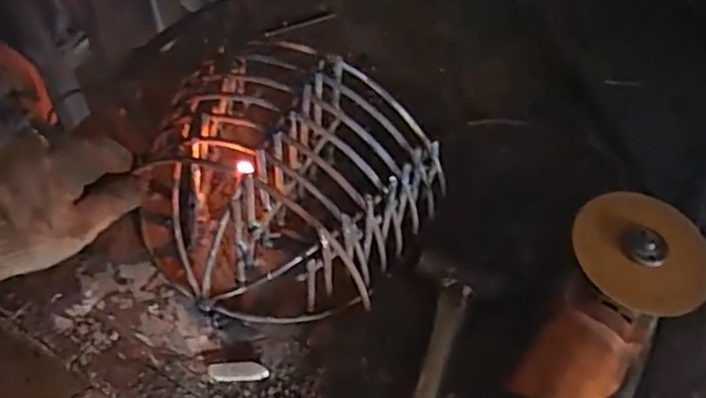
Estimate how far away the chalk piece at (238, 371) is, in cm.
44.6
